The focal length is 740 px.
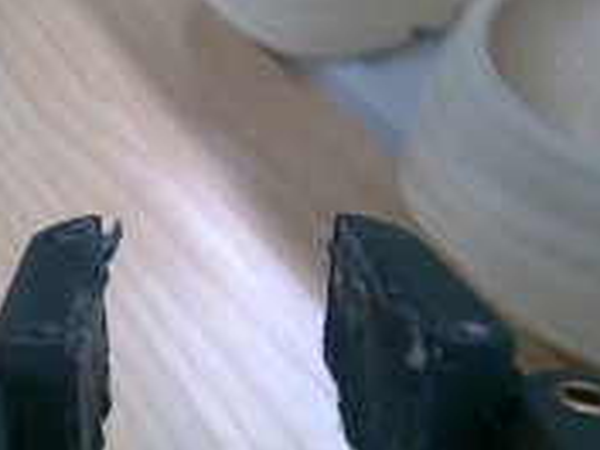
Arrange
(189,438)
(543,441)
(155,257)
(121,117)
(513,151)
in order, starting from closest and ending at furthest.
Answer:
(543,441)
(513,151)
(189,438)
(155,257)
(121,117)

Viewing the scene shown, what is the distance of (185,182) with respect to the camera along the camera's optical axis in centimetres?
21.5

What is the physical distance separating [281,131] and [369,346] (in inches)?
5.46

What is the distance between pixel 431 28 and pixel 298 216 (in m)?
0.070

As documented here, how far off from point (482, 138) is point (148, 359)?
0.094 m

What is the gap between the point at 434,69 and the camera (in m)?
0.165

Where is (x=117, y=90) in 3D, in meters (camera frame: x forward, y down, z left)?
(0.236, -0.044, 0.060)

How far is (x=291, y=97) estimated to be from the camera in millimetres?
234

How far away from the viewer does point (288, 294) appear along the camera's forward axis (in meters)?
0.194

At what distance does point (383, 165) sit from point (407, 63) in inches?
1.31

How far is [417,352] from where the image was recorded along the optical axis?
8.2cm

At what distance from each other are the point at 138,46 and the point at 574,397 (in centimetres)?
20.3

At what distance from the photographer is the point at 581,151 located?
136 millimetres

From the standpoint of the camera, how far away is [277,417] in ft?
0.575

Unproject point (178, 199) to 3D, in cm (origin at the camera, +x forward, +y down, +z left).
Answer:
(21.1, -0.7, 3.5)

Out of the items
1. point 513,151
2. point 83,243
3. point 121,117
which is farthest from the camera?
point 121,117

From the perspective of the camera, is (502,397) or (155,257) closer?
(502,397)

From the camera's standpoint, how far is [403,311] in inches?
3.36

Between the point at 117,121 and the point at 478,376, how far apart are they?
173 millimetres

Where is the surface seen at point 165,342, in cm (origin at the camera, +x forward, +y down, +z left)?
(18.5, 3.0, 3.4)

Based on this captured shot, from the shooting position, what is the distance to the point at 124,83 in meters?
0.238

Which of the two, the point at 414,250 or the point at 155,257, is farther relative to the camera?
the point at 155,257

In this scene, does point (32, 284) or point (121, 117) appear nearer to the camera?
point (32, 284)
